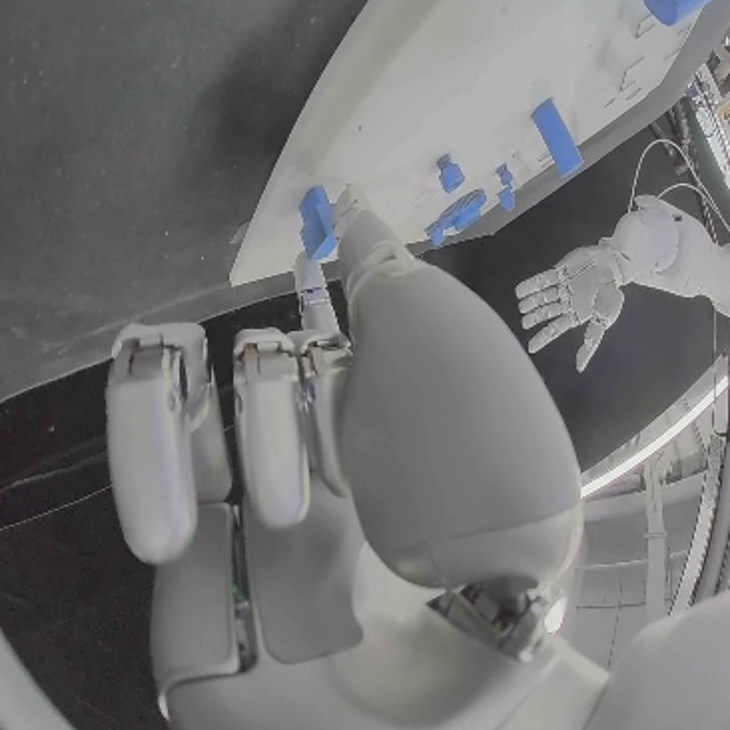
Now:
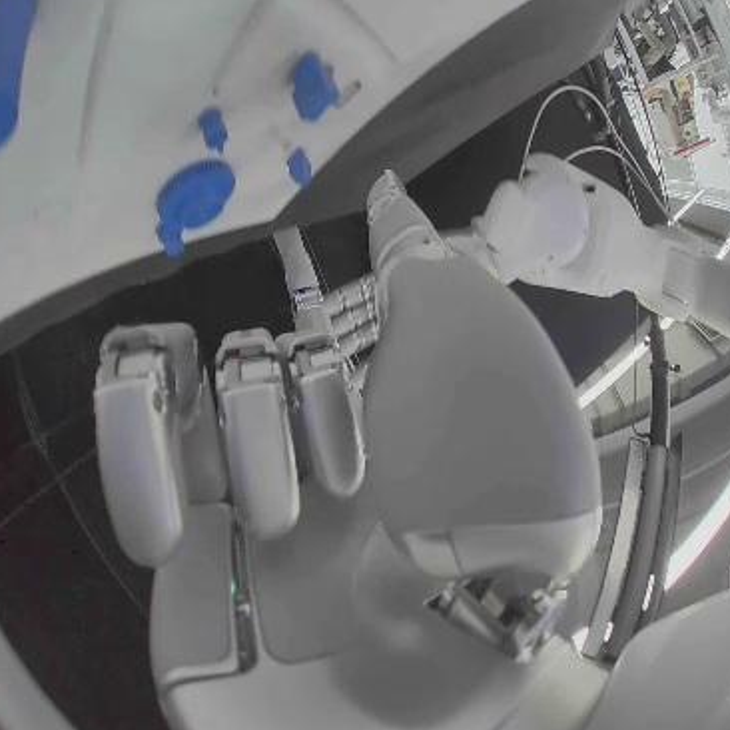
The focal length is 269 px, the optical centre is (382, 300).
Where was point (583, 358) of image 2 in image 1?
[668, 381]
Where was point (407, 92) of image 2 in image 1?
hidden
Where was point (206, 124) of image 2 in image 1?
[503, 172]
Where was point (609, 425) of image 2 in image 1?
[688, 467]
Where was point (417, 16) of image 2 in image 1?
[593, 125]
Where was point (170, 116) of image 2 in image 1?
[496, 164]
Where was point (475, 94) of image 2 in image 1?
[594, 150]
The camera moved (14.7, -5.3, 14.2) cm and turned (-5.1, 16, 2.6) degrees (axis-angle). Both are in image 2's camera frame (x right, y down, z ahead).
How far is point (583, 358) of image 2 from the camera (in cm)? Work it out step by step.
In image 1: (668, 381)
Lens distortion: too large to triangulate
Estimated depth ≈ 107.7 cm
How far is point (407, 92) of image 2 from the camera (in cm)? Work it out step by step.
In image 1: hidden, so can't triangulate
Estimated depth ≈ 24.4 cm
